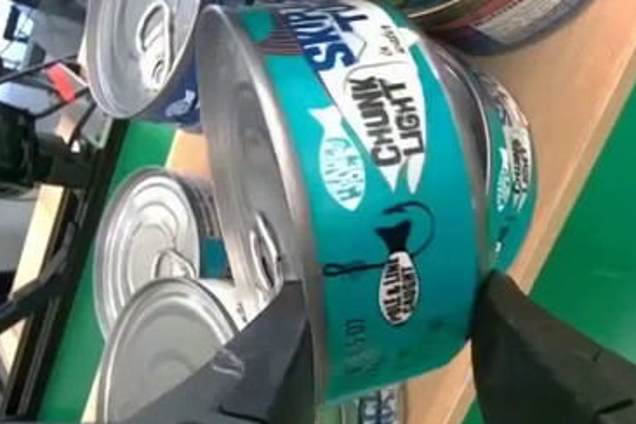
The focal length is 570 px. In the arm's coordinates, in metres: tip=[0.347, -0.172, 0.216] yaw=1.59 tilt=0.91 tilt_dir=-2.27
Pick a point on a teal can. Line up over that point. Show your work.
Teal can: pixel (388, 251)
Going straight down, the gripper lands at: (405, 311)
Offset right in the picture ~ 0.009 m (measured in the arm's xy plane; from this camera angle, the point appears left of the landing spot)
Offset up in the picture ~ 0.010 m
Picture right, in the arm's axes = (cos(yaw), sin(yaw)) = (cos(1.59), sin(1.59)) = (-0.019, 1.000)
Picture up, in the arm's axes = (-sin(yaw), cos(yaw)) = (-1.000, -0.019)
Move = offset right * picture right + offset up * picture up = 0.009 * (-0.019, 1.000) + 0.010 * (-1.000, -0.019) = (-0.010, 0.009) m
Target = tip + move = (0.347, -0.172) + (-0.010, 0.009) = (0.337, -0.163) m
Distance to move = sqrt((-0.010)**2 + 0.009**2) = 0.013 m
Lined up before the move (within 0.02 m)? 0.013 < 0.02, so yes
